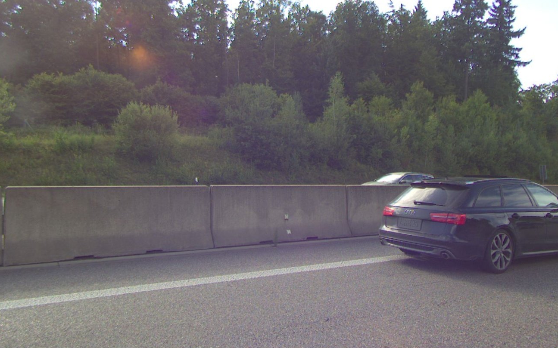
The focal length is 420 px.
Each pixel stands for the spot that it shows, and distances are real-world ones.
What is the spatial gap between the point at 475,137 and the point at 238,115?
30.0m

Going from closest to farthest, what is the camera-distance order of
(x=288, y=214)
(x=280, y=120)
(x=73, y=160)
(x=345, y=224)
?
(x=288, y=214) < (x=345, y=224) < (x=73, y=160) < (x=280, y=120)

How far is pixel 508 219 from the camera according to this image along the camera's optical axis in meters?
7.08

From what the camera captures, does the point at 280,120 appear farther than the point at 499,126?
No

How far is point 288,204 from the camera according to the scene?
931 centimetres

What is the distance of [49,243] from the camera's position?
6.67m

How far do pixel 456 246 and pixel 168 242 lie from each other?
15.7 ft

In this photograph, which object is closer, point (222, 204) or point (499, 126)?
point (222, 204)

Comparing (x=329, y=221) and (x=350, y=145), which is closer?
(x=329, y=221)

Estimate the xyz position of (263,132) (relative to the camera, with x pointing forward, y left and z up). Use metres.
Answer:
(37.91, 1.39, 3.61)

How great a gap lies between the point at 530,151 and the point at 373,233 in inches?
2301

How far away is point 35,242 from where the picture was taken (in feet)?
21.6

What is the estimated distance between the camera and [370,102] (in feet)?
183

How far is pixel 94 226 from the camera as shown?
7.07 m

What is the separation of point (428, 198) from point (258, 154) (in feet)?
90.6

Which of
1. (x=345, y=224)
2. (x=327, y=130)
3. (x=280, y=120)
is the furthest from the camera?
(x=327, y=130)

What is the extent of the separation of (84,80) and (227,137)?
534 inches

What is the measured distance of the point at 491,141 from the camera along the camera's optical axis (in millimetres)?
50255

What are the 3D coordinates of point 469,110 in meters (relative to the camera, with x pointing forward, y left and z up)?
(57.58, -25.15, 8.09)

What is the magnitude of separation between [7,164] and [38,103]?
15341 mm

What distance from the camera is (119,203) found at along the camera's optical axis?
7.31 meters

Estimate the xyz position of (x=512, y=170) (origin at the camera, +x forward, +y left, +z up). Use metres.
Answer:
(53.30, -28.25, 0.47)

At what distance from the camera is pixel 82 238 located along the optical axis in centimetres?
692
